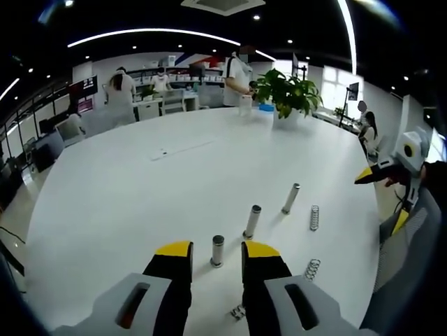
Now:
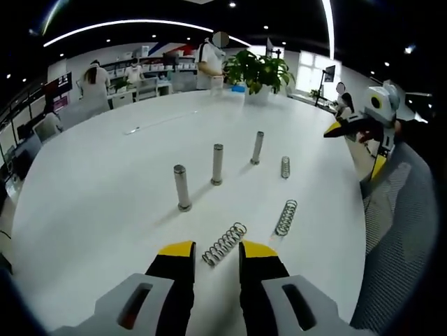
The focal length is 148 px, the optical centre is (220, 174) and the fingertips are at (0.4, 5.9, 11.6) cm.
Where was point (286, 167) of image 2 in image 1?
[315, 217]
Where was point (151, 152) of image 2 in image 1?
[180, 188]
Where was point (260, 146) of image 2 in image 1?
[293, 198]
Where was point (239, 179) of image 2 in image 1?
[270, 232]
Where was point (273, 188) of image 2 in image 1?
[301, 243]
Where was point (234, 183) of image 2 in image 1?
[265, 237]
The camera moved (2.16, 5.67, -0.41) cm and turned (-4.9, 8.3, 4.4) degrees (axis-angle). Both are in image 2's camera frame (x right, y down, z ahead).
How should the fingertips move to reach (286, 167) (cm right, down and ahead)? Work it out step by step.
Same point in image 1: (315, 217)
Lens distortion: too large to triangulate
Depth by eye: about 24.5 cm
Right of the camera: about 11.9 cm
Down from the camera: about -1.2 cm
From the fingertips = (right, down, depth) - fingertips = (11.9, -1.2, 24.5) - (0.4, 5.9, 11.6) = (11.5, -7.1, 12.9) cm
Between the fingers? no
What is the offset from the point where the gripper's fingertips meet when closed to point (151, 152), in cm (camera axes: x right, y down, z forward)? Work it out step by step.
Same point in image 1: (180, 188)
Lens distortion: too large to triangulate
Depth by eye: about 27.4 cm
Right of the camera: about -13.8 cm
Down from the camera: about -4.4 cm
From the fingertips = (right, down, depth) - fingertips = (-13.8, -4.4, 27.4) - (0.4, 5.9, 11.6) = (-14.2, -10.3, 15.8) cm
Between the fingers? no
